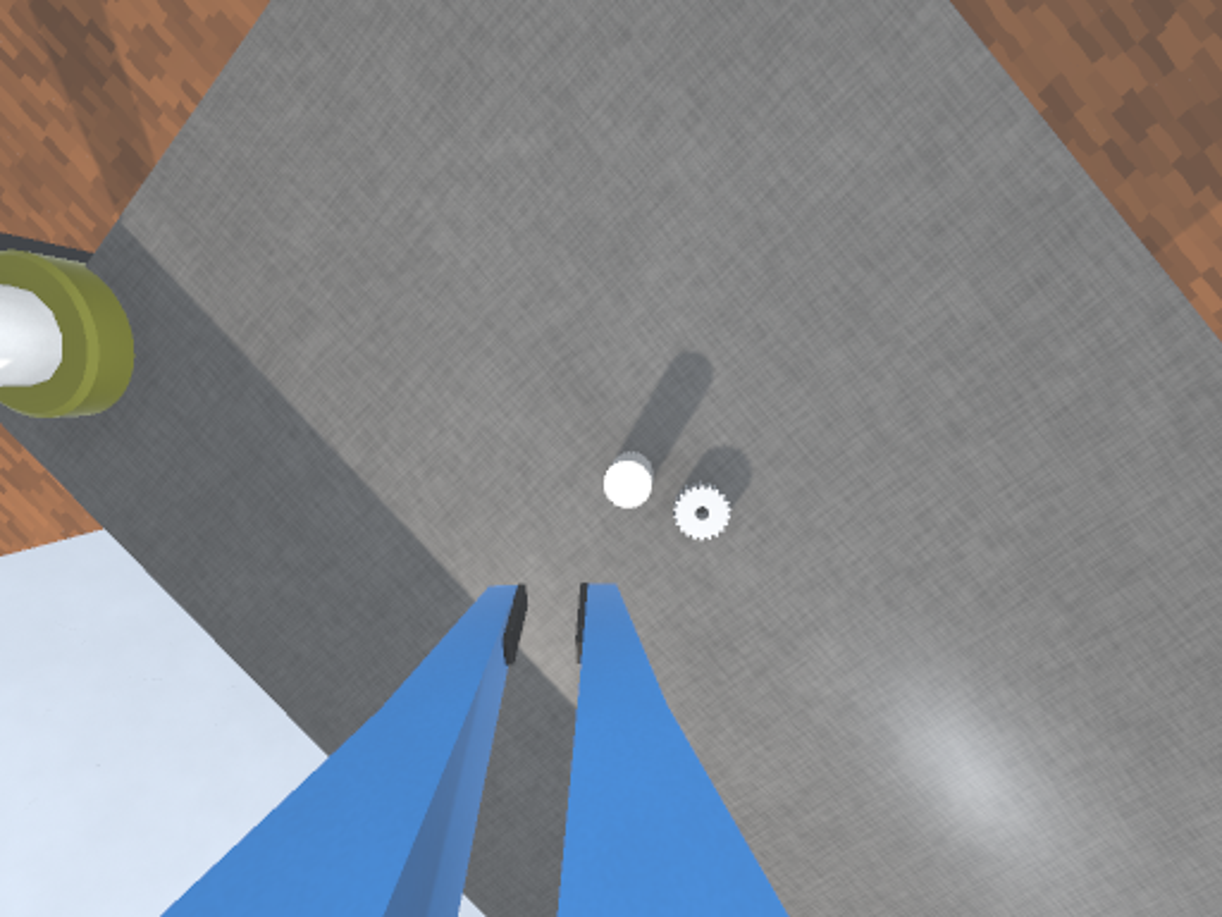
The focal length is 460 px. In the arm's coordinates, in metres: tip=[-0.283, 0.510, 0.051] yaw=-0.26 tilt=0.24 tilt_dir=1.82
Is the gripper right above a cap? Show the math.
Cap: at (628, 481)
Going straight down, the gripper lands at: (612, 479)
Error right in the picture ≈ 0.007 m
Error up in the picture ≈ 0.000 m
Picture right, in the arm's axes = (cos(yaw), sin(yaw)) = (cos(-0.26), sin(-0.26)) = (0.966, -0.257)
Picture up, in the arm's axes = (-sin(yaw), cos(yaw)) = (0.257, 0.966)
Move = error right × picture right + error up × picture up = 0.007 × (0.966, -0.257) + 0.000 × (0.257, 0.966) = (0.007, -0.002) m
New position = tip + move = (-0.283, 0.510) + (0.007, -0.002) = (-0.276, 0.508) m
Distance to move = √(0.007² + (-0.002)²) = 0.007 m
Lined up (within 0.02 m)? 0.007 < 0.02, so yes
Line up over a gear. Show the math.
Gear: at (705, 519)
Going straight down, the gripper lands at: (612, 479)
Error right in the picture ≈ 0.044 m
Error up in the picture ≈ -0.023 m
Picture right, in the arm's axes = (cos(yaw), sin(yaw)) = (cos(-0.26), sin(-0.26)) = (0.966, -0.257)
Picture up, in the arm's axes = (-sin(yaw), cos(yaw)) = (0.257, 0.966)
Move = error right × picture right + error up × picture up = 0.044 × (0.966, -0.257) + (-0.023) × (0.257, 0.966) = (0.037, -0.034) m
New position = tip + move = (-0.283, 0.510) + (0.037, -0.034) = (-0.246, 0.476) m
Distance to move = √(0.037² + (-0.034)²) = 0.050 m
Lined up already (within 0.02 m)? 0.050 ≥ 0.02, so no
